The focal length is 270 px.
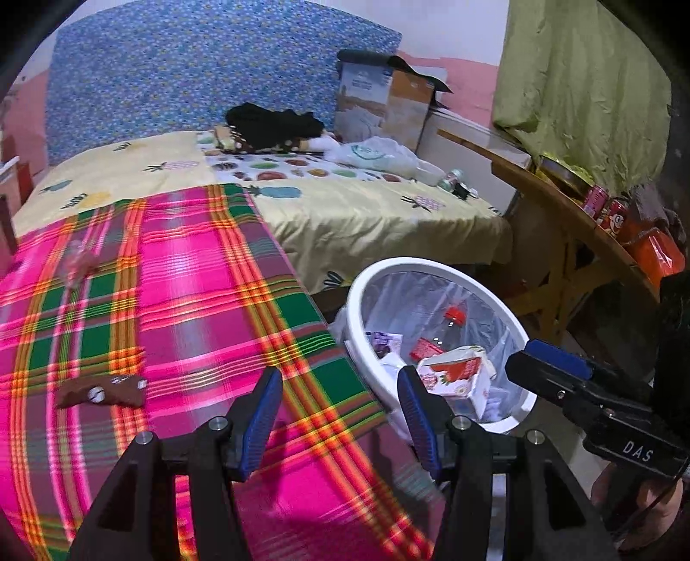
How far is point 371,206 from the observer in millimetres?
665

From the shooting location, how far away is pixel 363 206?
25.70 inches

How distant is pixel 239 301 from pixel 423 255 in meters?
0.653

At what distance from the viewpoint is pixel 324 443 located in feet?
0.515

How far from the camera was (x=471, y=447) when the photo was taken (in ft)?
0.209

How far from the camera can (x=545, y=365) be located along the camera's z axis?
0.354 ft

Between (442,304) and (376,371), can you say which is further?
(442,304)

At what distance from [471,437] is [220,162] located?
0.942 meters

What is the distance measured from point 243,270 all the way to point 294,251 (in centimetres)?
31.8

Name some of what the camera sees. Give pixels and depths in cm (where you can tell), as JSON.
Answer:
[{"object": "carton", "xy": [455, 373], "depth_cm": 22.4}, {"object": "plaid table", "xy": [181, 302], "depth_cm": 20.7}, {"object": "brown wrapper", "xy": [101, 391]}]

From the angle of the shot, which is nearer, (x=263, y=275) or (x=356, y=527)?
(x=356, y=527)

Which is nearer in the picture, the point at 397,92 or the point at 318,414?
the point at 318,414

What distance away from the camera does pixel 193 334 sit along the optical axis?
0.189 m

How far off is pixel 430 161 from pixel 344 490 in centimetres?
146.1

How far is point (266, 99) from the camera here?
1.011m

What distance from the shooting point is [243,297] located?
23.1cm

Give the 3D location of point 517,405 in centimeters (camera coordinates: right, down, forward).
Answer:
(17.5, 10.3, 20.9)

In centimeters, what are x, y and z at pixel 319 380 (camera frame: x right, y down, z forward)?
(-1.7, 5.8, 19.2)
